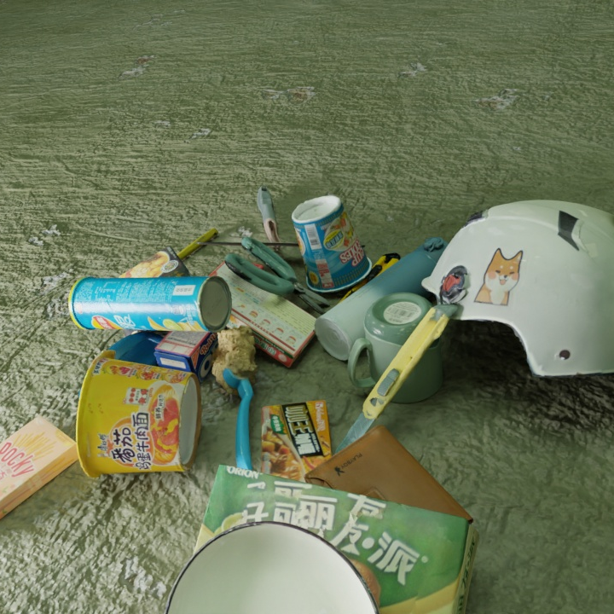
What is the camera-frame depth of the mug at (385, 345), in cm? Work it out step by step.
Edge pixels: (395, 292), (395, 403)
Real size across the line of sight ≈ 12.6 cm
Apparent size = 403 − 292 = 111 px
Focal length ≈ 780 px
Distance from the camera = focal length × real size / apparent size = 780 × 12.6 / 111 = 88.5 cm
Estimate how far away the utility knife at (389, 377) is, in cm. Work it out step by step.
Edge pixels: (449, 304), (337, 452)
Real size across the line of sight ≈ 19.8 cm
Apparent size = √((449 − 337)² + (452 − 304)²) = 186 px
Distance from the camera = focal length × real size / apparent size = 780 × 19.8 / 186 = 83.0 cm
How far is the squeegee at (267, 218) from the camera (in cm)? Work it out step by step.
Edge pixels: (193, 242), (297, 242)
Real size across the line of sight ≈ 16.6 cm
Apparent size = 297 − 193 = 104 px
Distance from the camera = focal length × real size / apparent size = 780 × 16.6 / 104 = 124.5 cm
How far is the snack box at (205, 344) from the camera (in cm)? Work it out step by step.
Edge pixels: (153, 353), (231, 296)
Real size across the line of sight ≈ 12.9 cm
Apparent size = √((231 − 153)² + (353 − 296)²) = 97 px
Distance from the camera = focal length × real size / apparent size = 780 × 12.9 / 97 = 103.7 cm
